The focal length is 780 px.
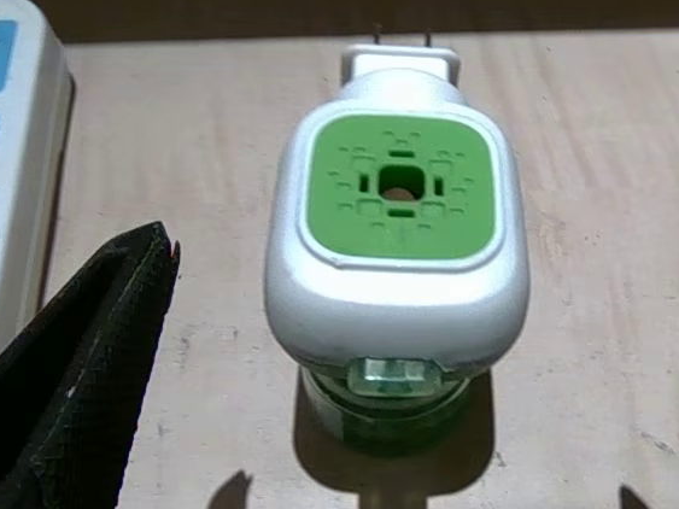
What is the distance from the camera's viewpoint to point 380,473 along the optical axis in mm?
212

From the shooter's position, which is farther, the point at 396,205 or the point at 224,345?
the point at 224,345

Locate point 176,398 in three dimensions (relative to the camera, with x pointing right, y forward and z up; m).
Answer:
(-0.046, 0.226, -0.042)

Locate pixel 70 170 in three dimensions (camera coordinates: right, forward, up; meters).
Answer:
(-0.093, 0.279, 0.029)

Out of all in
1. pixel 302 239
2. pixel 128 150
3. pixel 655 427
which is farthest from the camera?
pixel 128 150

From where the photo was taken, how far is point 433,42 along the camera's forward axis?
12.19 inches

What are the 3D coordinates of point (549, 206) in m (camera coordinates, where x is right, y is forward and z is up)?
(0.072, 0.262, 0.016)

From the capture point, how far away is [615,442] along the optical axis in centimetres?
21.3

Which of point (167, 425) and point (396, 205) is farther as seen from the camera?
point (167, 425)

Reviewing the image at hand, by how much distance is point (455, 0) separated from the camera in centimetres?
32.4

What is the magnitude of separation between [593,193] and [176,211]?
14.2 cm

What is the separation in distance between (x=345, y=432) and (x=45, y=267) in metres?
0.11

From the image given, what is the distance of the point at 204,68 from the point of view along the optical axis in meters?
0.31

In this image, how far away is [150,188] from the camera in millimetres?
271

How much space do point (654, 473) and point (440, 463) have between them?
0.06 meters

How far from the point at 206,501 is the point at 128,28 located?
0.659 feet

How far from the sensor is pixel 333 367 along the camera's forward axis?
0.15 m

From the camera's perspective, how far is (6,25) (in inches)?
10.81

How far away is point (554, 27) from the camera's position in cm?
31.3

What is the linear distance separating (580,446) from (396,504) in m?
0.06

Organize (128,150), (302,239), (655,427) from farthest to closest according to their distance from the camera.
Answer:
(128,150) → (655,427) → (302,239)

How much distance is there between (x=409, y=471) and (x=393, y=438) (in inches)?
0.62

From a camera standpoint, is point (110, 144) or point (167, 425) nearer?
point (167, 425)
